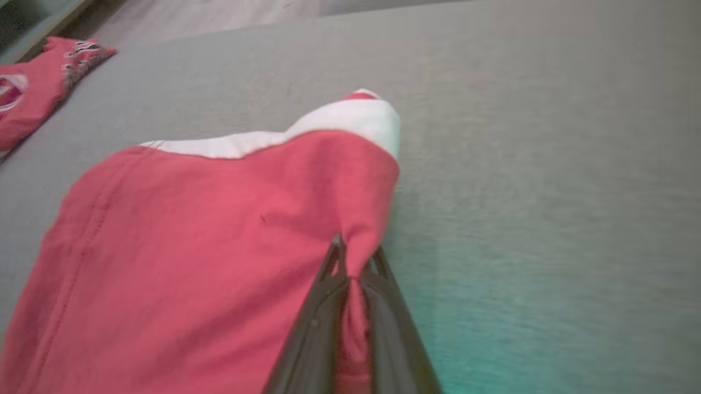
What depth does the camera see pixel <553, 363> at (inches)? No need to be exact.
4
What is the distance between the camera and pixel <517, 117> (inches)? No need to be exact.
6
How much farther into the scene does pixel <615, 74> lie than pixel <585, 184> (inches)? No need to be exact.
1
